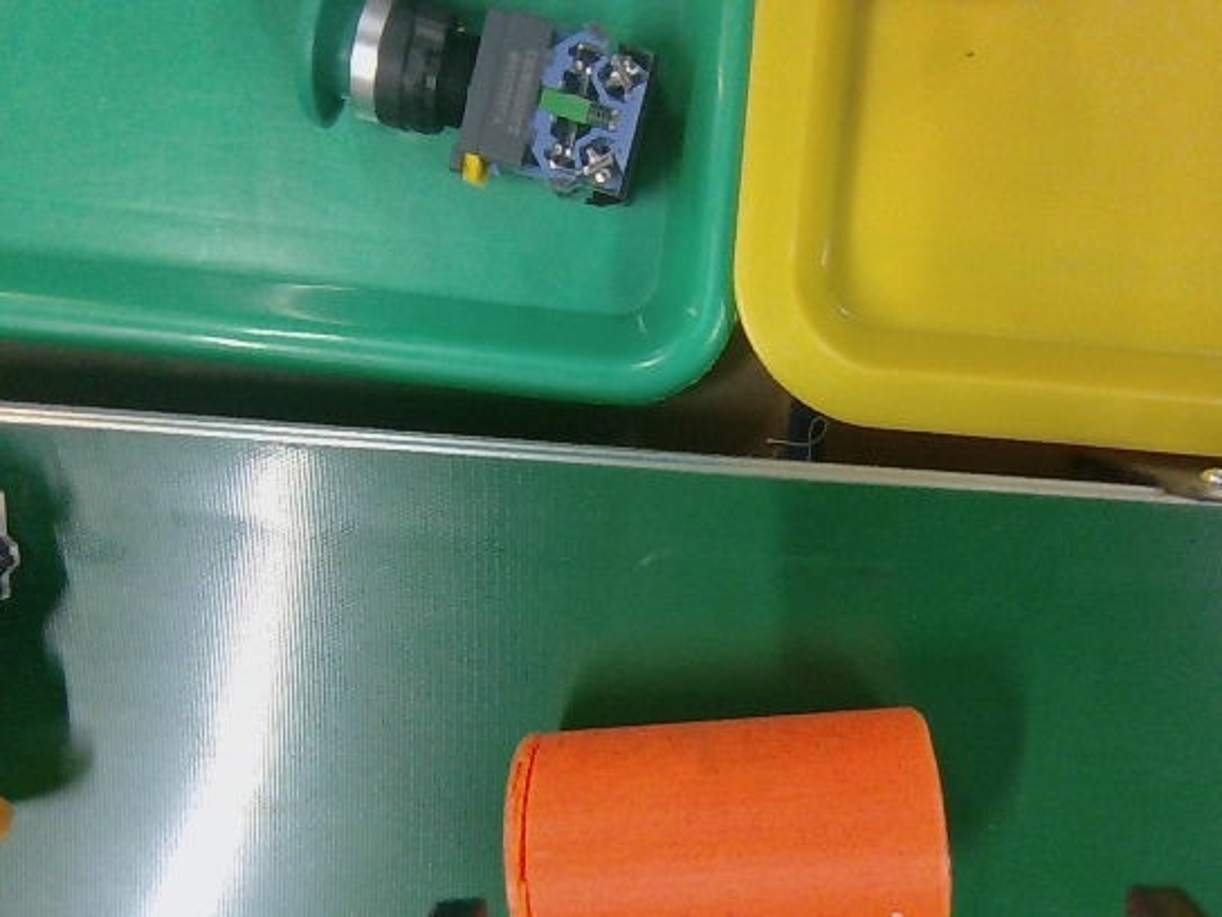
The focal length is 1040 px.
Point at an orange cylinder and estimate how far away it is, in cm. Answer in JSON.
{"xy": [726, 834], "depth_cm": 18.9}
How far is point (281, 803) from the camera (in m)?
0.23
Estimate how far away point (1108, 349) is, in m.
0.27
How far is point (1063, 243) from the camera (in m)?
0.27
